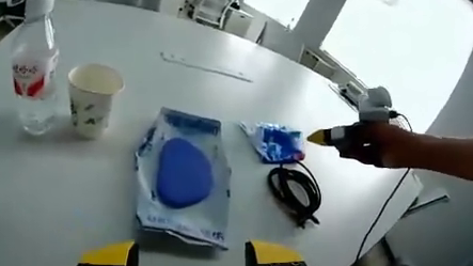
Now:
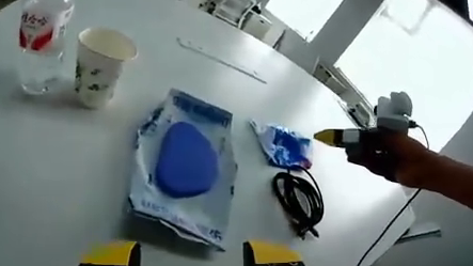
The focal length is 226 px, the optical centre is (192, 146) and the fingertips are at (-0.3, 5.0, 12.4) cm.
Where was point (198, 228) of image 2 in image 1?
[202, 232]
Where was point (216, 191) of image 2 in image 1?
[214, 197]
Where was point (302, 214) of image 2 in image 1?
[300, 205]
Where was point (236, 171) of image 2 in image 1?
[230, 175]
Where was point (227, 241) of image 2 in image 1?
[230, 241]
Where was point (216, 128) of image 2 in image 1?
[207, 138]
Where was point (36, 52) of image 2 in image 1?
[32, 98]
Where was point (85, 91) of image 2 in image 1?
[83, 125]
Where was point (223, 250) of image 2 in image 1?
[226, 249]
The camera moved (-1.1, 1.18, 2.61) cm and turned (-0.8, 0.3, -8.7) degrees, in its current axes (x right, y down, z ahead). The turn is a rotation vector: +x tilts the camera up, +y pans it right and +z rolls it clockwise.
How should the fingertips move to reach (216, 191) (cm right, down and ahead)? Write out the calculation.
Same point in image 1: (214, 197)
Lens distortion: small
Without the rotation = (214, 197) rotated by (0.8, -0.3, 8.7) degrees = (205, 196)
Shift in x = 205 - 216 = -11 px
Pixels from centre = 205 - 192 = 13 px
Depth = (focal length · move right - pixels from centre · move ahead) / shift = (226 · (-1.1) - 13 · 2.61) / (-11) = (-248.6 - 33.93) / (-11) = -282.53 / (-11) = 25.7 cm
Right of the camera ≈ 2.7 cm
Down from the camera ≈ 5.3 cm
From the fingertips = (right, down, depth) - fingertips = (2.7, 5.3, 25.7) - (-0.3, 5.0, 12.4) = (3.0, 0.3, 13.3) cm
Between the fingers? no
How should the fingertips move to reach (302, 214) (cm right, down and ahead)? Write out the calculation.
Same point in image 1: (300, 205)
Lens distortion: too large to triangulate
Estimated depth ≈ 28.9 cm
Right of the camera ≈ 15.9 cm
Down from the camera ≈ 9.8 cm
From the fingertips = (right, down, depth) - fingertips = (15.9, 9.8, 28.9) - (-0.3, 5.0, 12.4) = (16.2, 4.8, 16.5) cm
Between the fingers? no
